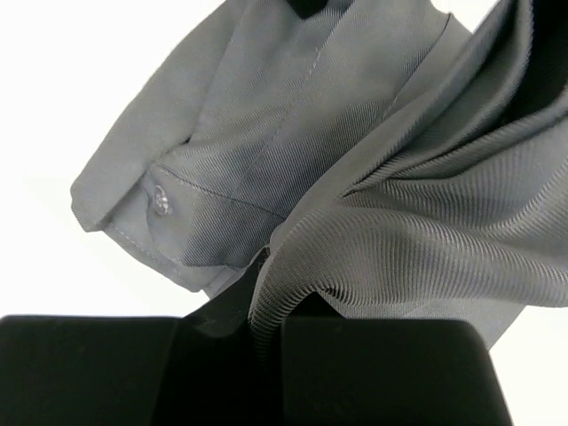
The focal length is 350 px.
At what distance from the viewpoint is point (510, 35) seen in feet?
0.353

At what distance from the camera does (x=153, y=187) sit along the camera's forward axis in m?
0.179

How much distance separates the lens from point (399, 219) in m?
0.102

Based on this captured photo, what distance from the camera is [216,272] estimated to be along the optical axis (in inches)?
8.11

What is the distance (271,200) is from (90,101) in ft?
0.353

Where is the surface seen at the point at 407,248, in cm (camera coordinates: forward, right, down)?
(9.9, 3.3, 1.1)

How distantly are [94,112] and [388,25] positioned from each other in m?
0.155

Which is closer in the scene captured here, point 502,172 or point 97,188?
point 502,172

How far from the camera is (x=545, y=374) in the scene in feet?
1.010

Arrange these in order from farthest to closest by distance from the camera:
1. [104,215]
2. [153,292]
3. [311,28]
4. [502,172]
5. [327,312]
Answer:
[153,292] → [104,215] → [311,28] → [502,172] → [327,312]

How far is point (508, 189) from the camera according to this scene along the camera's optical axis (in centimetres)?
10.7

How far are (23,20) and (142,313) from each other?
6.95 inches

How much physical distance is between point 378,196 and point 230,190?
8.5cm

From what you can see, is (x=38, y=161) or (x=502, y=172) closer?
(x=502, y=172)

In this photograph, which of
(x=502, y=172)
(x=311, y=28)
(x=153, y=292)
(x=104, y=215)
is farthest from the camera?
(x=153, y=292)

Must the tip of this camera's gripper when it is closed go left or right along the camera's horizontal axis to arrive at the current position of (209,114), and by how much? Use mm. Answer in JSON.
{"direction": "left", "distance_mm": 34}

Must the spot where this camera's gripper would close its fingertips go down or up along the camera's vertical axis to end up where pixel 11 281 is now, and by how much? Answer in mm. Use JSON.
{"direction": "down", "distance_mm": 25}

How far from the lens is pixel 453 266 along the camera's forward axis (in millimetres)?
100

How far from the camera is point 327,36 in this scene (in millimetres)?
161

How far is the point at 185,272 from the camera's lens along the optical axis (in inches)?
8.07

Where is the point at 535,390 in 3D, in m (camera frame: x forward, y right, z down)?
(0.315, 0.223, 0.164)

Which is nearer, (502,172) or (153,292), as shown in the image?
(502,172)

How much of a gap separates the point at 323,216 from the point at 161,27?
0.452 ft

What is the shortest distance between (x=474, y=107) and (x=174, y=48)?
0.143 metres

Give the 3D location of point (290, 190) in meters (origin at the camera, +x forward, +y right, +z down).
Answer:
(0.176, -0.001, -0.010)

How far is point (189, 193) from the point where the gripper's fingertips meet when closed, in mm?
58

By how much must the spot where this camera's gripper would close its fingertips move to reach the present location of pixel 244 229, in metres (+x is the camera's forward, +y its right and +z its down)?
(0.036, -0.019, -0.009)
